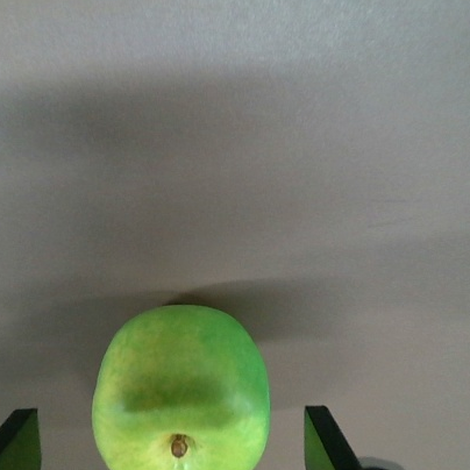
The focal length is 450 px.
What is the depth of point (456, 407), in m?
0.247
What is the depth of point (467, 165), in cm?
19.5
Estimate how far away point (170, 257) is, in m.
0.218
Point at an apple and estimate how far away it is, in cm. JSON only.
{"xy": [182, 412], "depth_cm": 17.5}
